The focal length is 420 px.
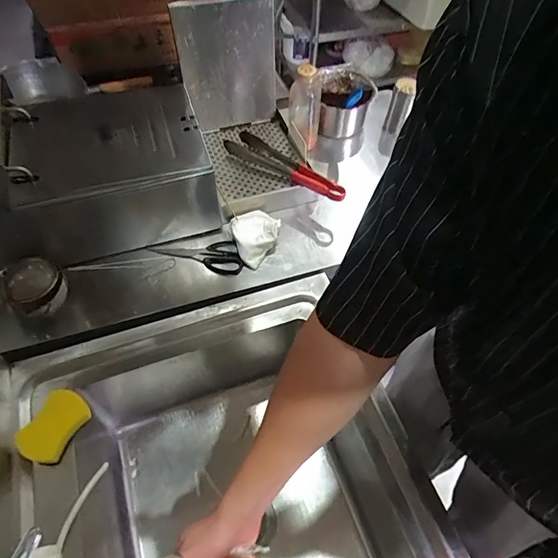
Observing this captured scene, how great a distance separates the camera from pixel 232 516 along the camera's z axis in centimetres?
47.0

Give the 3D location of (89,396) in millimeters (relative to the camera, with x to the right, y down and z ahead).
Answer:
(-320, 199, 707)

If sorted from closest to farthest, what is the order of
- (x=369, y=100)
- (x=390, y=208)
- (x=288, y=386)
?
1. (x=390, y=208)
2. (x=288, y=386)
3. (x=369, y=100)

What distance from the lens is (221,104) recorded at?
93.7cm

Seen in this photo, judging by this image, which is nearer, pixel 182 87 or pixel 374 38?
pixel 182 87

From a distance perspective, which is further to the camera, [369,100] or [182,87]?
[369,100]

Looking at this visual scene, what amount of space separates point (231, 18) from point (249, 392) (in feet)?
2.526

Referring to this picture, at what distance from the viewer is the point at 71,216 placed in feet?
2.232

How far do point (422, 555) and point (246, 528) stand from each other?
0.253 meters

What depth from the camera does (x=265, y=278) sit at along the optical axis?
777mm

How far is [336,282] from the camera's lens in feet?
1.263

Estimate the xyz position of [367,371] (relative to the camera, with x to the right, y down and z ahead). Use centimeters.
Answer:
(8.7, 9.0, 41.1)

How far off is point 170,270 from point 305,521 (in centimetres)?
54.2

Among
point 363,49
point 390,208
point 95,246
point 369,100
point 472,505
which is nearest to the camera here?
point 390,208

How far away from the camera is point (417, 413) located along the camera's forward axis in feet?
2.161

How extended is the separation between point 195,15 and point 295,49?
1619mm

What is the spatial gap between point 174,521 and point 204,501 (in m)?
0.062

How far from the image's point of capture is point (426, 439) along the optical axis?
0.644 metres

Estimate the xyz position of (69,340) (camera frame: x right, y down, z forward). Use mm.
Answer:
(-350, 103, 696)

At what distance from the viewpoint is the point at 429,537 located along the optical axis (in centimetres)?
57.1

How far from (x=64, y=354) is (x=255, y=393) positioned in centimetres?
39.2

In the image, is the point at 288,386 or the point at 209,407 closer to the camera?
the point at 288,386

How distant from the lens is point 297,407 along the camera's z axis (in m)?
0.418
